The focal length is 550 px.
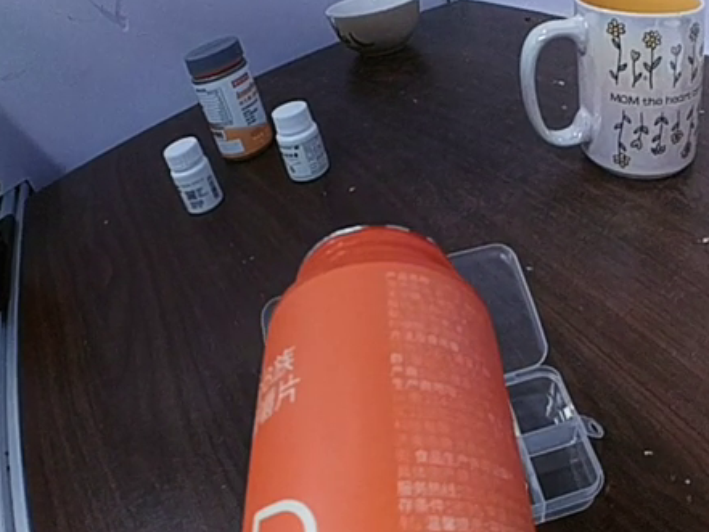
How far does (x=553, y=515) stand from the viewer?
0.186 m

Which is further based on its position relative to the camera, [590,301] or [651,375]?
[590,301]

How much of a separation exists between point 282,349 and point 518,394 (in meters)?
0.161

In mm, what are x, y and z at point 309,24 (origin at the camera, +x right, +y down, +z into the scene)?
(-70, -359, 759)

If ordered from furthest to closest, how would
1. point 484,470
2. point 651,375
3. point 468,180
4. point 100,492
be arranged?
point 468,180, point 100,492, point 651,375, point 484,470

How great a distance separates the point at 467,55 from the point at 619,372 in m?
0.451

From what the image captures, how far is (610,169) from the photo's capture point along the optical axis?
1.118 ft

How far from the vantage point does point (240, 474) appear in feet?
0.798

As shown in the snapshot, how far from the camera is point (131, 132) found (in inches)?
28.01

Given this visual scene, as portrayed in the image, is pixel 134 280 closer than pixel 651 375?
No

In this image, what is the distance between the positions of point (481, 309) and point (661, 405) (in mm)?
158

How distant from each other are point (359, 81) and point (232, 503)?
0.479 meters

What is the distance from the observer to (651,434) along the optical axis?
20.3cm

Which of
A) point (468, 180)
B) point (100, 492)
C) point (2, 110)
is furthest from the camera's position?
point (2, 110)

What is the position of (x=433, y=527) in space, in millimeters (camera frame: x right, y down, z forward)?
(10, 35, 66)

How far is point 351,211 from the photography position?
0.388m

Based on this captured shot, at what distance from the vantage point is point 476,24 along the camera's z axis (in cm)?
66.7

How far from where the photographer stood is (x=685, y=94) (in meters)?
0.287

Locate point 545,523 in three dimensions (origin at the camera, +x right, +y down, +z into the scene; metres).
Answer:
(0.075, 0.101, 0.190)

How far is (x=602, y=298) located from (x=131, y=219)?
0.400m

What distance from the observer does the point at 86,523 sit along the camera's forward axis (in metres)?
0.238

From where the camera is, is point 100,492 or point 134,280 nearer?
point 100,492

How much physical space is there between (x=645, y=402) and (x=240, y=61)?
16.03 inches
